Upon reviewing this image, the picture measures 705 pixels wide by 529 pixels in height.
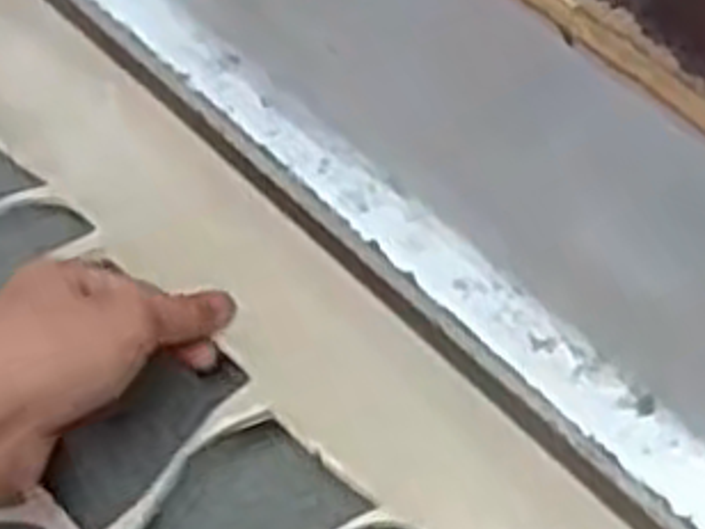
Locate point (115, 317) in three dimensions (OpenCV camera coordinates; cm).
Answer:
(-9.5, 2.1, 64.7)

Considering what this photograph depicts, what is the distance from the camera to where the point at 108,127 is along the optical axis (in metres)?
0.824

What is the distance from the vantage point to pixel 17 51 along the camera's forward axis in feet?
2.866

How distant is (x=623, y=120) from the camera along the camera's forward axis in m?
0.595

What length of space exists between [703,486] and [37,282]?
12.14 inches

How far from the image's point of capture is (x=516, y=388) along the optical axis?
1.826ft

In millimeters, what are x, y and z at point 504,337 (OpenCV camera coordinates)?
(58, 28, 569)

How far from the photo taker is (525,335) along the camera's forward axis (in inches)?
22.32

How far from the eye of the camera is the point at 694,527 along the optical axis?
20.24 inches

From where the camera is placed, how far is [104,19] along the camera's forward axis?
2.320 feet

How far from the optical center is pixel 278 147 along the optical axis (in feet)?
2.115

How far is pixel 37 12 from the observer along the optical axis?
879mm

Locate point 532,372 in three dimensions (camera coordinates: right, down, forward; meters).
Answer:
(0.068, 0.041, 0.560)
